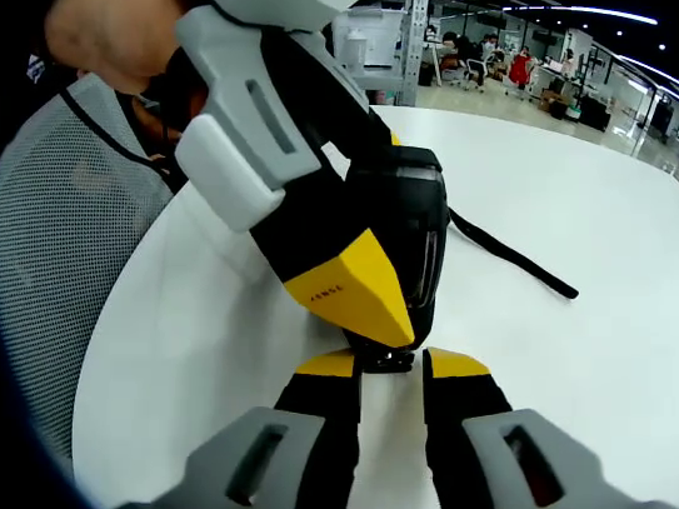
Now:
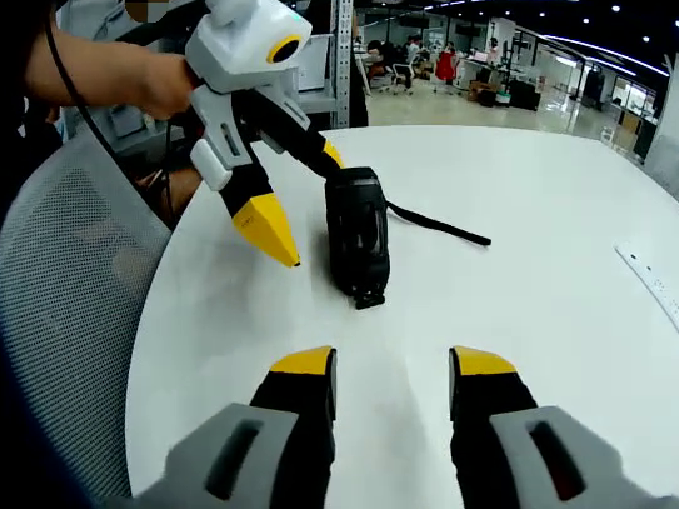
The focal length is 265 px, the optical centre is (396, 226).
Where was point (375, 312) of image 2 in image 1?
[398, 382]
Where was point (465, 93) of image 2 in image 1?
[537, 101]
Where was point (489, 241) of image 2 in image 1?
[575, 294]
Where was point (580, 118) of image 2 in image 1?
[645, 147]
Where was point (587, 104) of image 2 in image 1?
[652, 135]
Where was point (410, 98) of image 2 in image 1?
[481, 96]
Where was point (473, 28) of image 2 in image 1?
[549, 36]
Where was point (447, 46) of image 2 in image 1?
[522, 51]
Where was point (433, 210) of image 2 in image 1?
[507, 236]
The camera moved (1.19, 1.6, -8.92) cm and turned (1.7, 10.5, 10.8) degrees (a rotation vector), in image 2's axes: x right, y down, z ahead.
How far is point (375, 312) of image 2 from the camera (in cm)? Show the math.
Same point in image 1: (398, 382)
Lens distortion: too large to triangulate
Depth ≈ 20.8 cm
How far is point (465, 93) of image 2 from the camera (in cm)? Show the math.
Same point in image 1: (537, 101)
Lens distortion: too large to triangulate
Depth ≈ 445.5 cm
